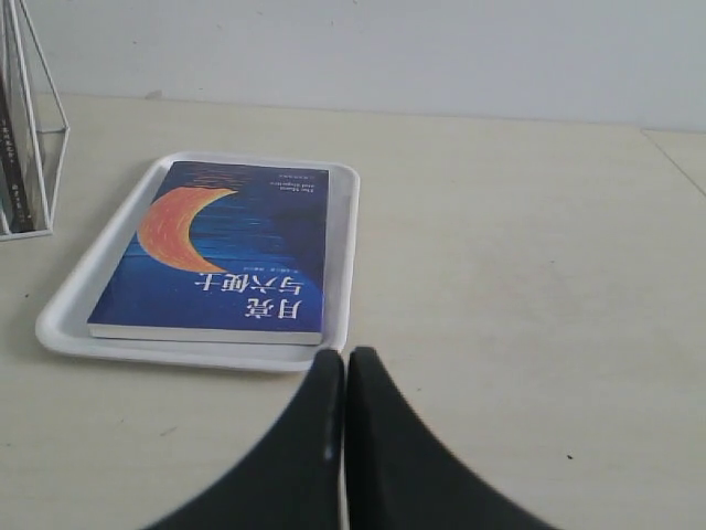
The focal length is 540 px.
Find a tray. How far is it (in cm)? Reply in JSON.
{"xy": [62, 330], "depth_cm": 34.9}
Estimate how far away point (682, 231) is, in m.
0.489
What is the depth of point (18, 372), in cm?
32.6
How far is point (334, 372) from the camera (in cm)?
10.2
